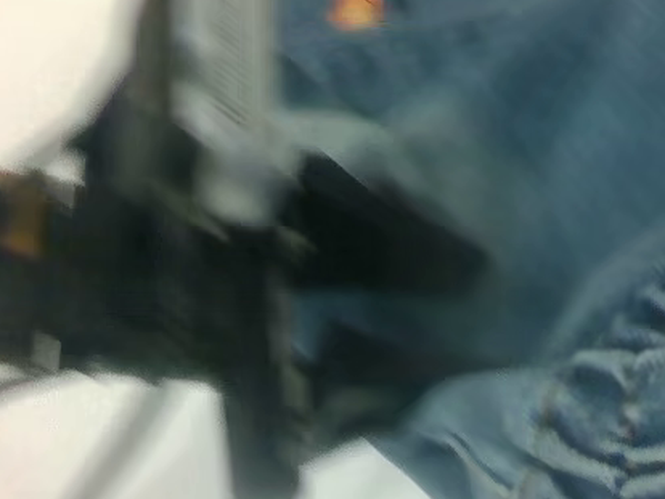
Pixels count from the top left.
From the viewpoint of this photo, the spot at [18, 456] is 57.3 centimeters away.
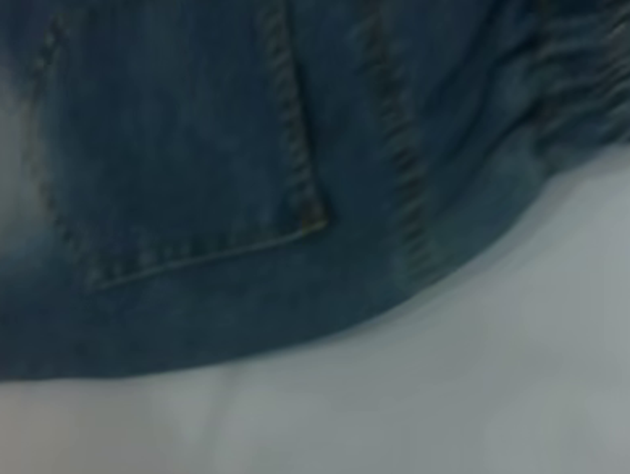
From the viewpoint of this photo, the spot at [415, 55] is 32.4 centimeters away.
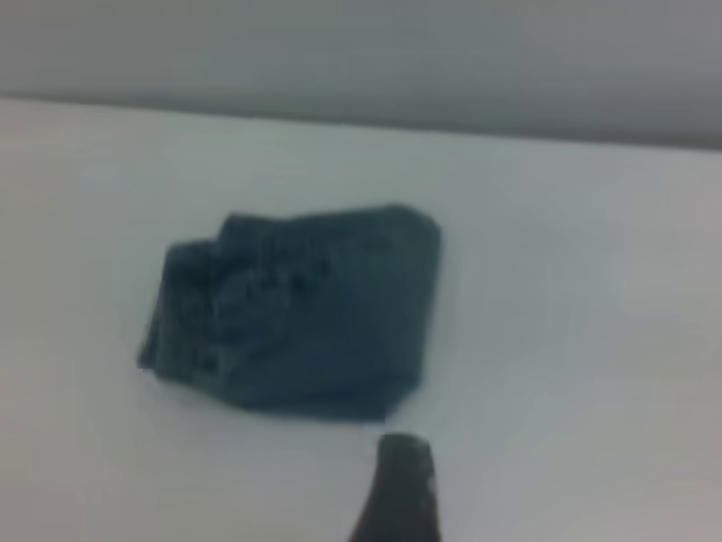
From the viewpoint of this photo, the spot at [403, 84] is 89.1 centimeters away.
